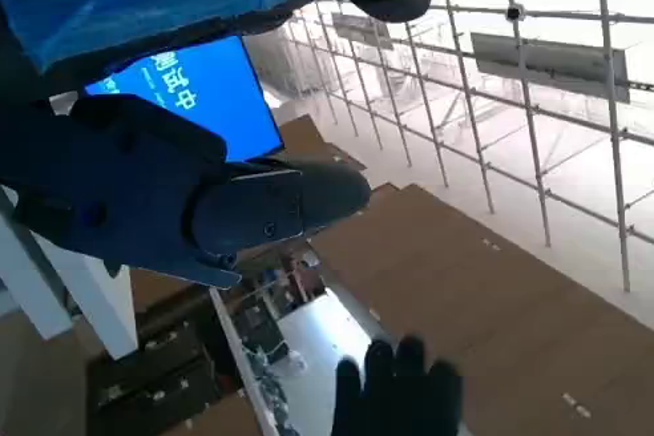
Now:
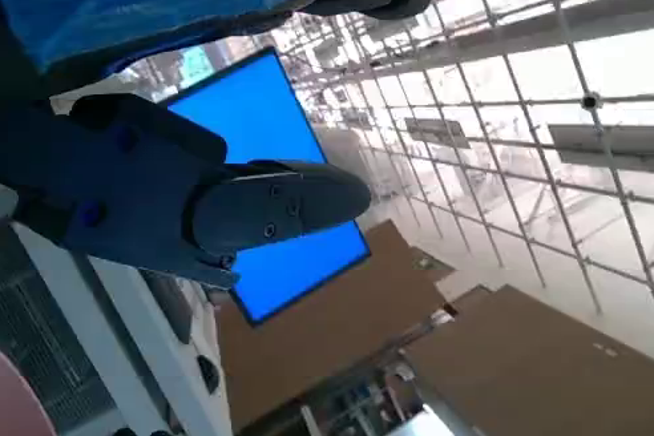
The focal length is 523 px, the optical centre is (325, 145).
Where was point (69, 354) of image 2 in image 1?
out of view
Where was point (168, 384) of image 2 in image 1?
[64, 269]
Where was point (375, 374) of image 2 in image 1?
[282, 259]
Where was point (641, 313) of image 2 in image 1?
[527, 214]
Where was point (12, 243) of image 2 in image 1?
out of view
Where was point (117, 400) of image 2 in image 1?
[8, 284]
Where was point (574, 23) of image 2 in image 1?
out of view
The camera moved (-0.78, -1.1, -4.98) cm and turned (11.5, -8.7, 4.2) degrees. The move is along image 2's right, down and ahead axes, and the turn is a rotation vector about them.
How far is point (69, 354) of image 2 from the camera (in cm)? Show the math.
Same point in image 1: out of view, so can't triangulate
Estimated depth ≈ 117.8 cm
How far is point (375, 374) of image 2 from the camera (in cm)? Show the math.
Same point in image 1: (282, 259)
Lens distortion: small
With the camera's turn undone = (282, 259) rotated by (-11.5, 8.7, -4.2) degrees = (375, 376)
Disparity in y = 376 - 374 = 2 px, too small to triangulate
Estimated depth ≈ 339.0 cm
